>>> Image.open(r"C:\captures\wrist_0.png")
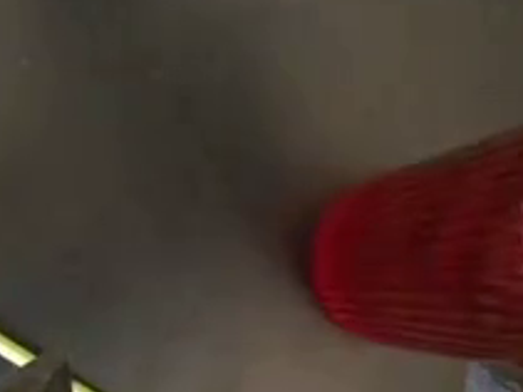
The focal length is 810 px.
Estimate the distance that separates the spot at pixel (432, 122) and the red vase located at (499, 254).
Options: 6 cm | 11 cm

11 cm

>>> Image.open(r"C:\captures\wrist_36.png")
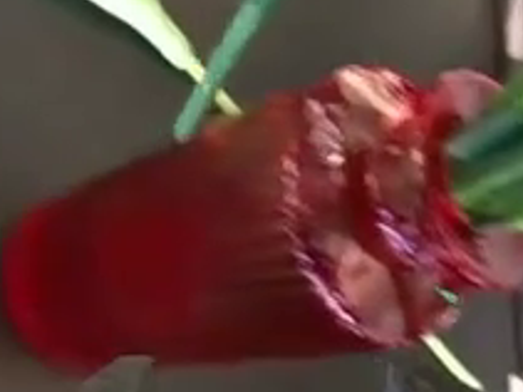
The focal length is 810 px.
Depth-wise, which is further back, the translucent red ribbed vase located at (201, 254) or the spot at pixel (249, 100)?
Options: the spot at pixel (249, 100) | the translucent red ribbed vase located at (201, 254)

the spot at pixel (249, 100)

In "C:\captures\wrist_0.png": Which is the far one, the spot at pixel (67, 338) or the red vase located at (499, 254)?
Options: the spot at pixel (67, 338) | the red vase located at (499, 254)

the spot at pixel (67, 338)

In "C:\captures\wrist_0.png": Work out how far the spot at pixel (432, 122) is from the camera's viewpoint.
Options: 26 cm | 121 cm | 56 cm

26 cm

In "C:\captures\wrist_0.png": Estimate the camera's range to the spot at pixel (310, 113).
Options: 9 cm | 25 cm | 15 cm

25 cm

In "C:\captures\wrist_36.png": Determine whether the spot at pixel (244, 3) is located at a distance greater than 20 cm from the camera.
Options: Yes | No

Yes

